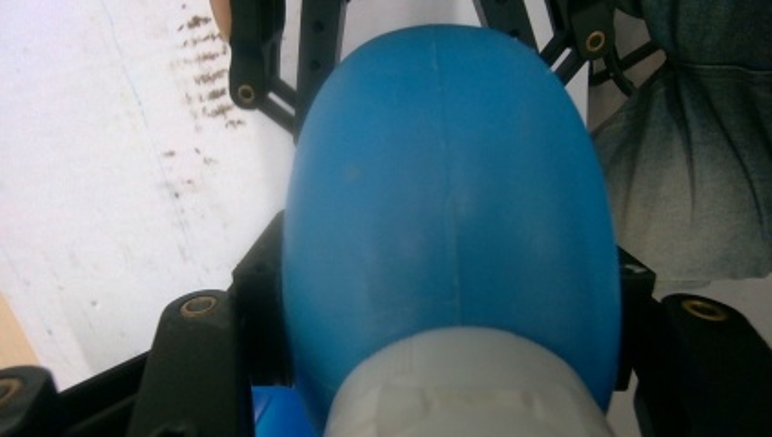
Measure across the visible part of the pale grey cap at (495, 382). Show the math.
True size ≈ 3.4 cm
Edge pixels: (345, 382), (581, 382)
Size in the image = 581 - 345 = 236 px
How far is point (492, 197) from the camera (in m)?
0.067
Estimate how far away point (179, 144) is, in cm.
28.5
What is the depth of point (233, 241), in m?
0.309
